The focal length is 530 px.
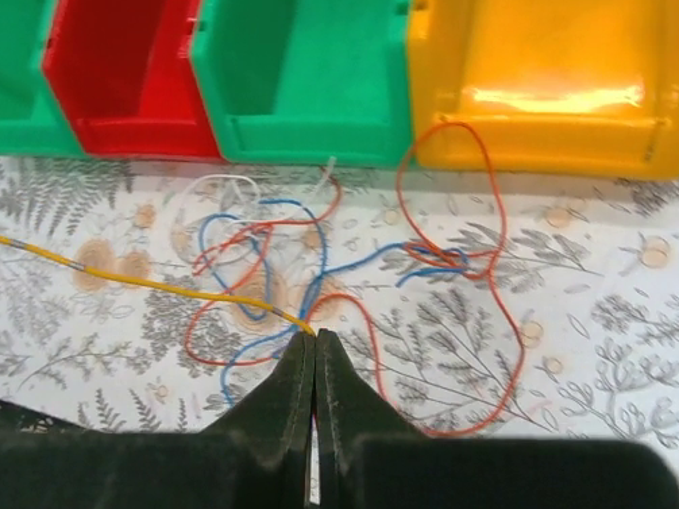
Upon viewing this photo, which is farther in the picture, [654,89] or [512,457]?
[654,89]

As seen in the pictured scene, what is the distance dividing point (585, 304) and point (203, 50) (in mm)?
236

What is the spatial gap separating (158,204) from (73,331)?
0.114 meters

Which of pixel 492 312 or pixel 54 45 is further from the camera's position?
pixel 54 45

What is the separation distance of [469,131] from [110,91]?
26.1 centimetres

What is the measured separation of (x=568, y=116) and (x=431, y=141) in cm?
6.3

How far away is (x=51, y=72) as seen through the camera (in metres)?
0.335

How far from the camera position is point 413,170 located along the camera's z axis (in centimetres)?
31.2

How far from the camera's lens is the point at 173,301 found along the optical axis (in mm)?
354

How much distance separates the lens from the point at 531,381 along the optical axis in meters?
0.264

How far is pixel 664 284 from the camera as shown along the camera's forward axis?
253 mm

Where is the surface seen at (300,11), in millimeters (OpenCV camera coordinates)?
(-27, -164, 363)

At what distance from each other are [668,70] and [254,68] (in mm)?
217

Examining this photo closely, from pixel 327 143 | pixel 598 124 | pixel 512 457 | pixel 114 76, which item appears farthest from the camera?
pixel 114 76

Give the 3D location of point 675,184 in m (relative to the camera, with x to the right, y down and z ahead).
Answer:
(0.162, -0.034, 0.261)

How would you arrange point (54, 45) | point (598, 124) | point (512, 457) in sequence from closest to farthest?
point (512, 457) → point (598, 124) → point (54, 45)

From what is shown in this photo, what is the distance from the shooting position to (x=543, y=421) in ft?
0.847

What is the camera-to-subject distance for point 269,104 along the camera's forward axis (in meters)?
0.346

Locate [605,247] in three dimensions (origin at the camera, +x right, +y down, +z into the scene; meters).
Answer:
(0.132, -0.003, 0.266)

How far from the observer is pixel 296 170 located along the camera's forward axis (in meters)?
0.341

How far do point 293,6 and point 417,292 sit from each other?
0.213m

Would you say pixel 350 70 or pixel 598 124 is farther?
pixel 350 70

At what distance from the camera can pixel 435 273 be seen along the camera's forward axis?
29.4 centimetres
